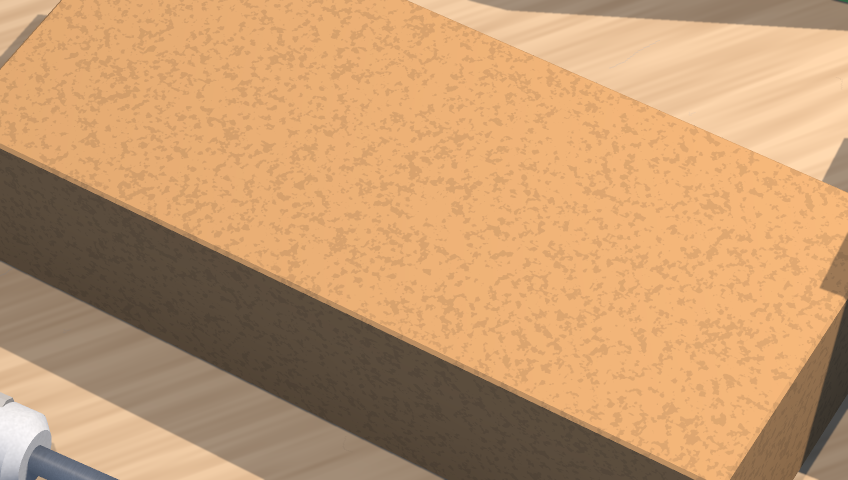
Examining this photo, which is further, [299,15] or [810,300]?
[299,15]

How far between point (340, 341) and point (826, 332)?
0.110 meters

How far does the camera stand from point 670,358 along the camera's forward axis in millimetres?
728

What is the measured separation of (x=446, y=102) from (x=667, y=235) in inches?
2.55

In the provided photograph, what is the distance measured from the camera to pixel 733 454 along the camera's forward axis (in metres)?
0.712

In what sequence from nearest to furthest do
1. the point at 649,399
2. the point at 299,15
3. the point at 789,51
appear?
the point at 649,399 < the point at 299,15 < the point at 789,51

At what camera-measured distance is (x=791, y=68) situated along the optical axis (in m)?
0.844

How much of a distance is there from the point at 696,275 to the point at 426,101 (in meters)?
0.081

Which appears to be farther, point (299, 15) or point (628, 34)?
point (628, 34)

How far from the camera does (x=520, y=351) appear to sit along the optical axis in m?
0.730

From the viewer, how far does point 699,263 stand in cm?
74.4

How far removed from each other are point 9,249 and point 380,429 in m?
0.107

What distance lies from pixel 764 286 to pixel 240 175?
0.124m

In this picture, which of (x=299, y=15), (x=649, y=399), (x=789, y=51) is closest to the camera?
(x=649, y=399)

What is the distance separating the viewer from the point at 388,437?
0.768m

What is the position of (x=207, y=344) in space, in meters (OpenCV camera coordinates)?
(-0.052, 0.025, 0.784)

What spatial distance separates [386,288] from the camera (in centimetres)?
74.1

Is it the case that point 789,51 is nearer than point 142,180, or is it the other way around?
point 142,180

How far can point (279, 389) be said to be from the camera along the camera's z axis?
2.560 ft

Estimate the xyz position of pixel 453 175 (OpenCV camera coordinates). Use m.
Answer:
(0.007, -0.015, 0.761)

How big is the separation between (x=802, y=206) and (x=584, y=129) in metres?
0.055

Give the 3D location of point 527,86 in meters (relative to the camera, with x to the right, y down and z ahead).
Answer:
(0.025, -0.036, 0.777)

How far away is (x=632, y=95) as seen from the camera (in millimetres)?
839
